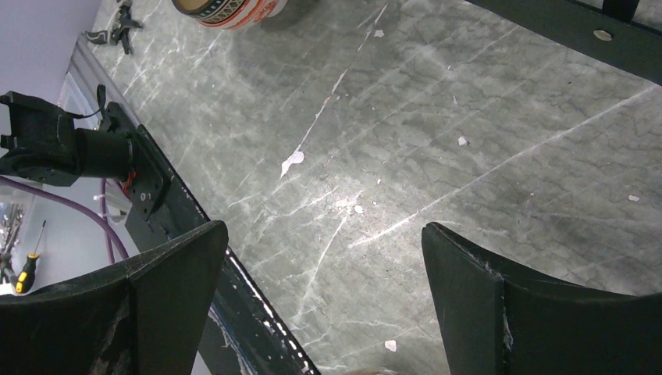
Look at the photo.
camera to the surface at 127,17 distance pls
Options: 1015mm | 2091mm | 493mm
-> 493mm
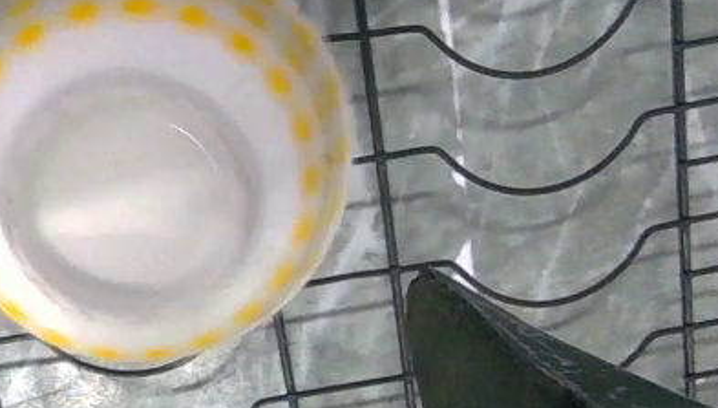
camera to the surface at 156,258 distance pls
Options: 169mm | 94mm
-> 169mm
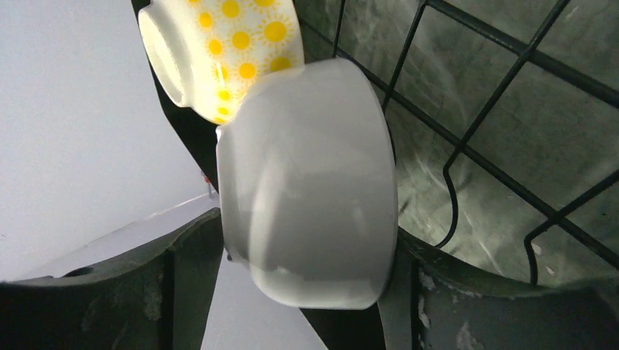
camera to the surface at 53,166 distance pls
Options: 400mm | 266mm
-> 400mm
